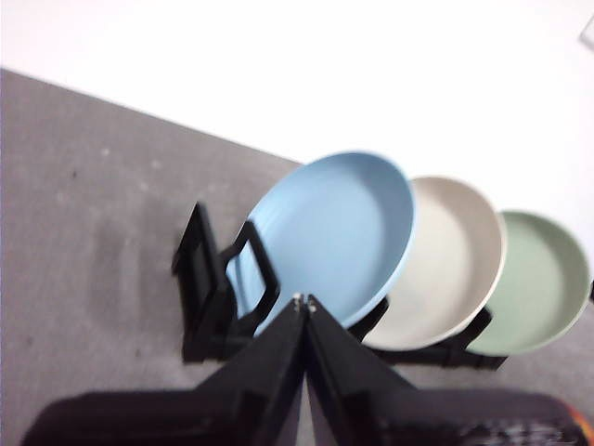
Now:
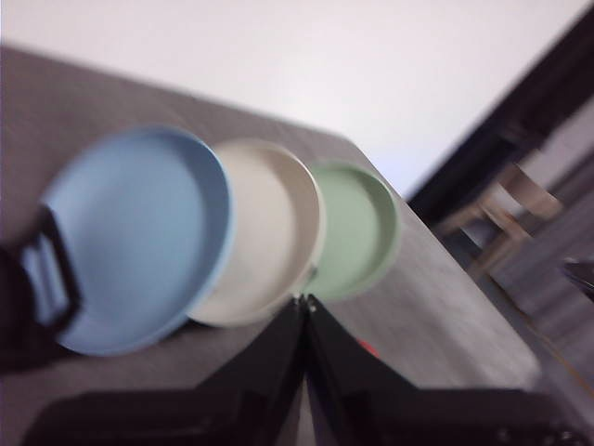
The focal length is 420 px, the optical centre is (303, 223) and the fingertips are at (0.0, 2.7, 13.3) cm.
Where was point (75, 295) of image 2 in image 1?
[274, 286]
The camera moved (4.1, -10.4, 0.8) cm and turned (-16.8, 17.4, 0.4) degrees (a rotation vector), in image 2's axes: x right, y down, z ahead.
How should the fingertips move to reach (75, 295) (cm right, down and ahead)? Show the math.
In image 1: (274, 286)
Lens distortion: small
Corrected for the turn = (274, 286) rotated by (16.8, -17.4, -0.4) degrees = (138, 162)
Parallax in y = 162 - 295 = -133 px
Pixels from centre = 162 - 223 = -61 px
Depth = (focal length * move down - pixels from centre * move ahead) / parallax = (420 * (-10.4) - (-61) * 0.8) / (-133) = (-4368 - (-48.8)) / (-133) = -4319.2 / (-133) = 32.5 cm
Right of the camera: about -17.5 cm
Down from the camera: about 5.5 cm
Offset = (right, down, depth) - fingertips = (-17.5, 5.5, 32.5) - (0.0, 2.7, 13.3) = (-17.5, 2.8, 19.2) cm
Between the fingers? no
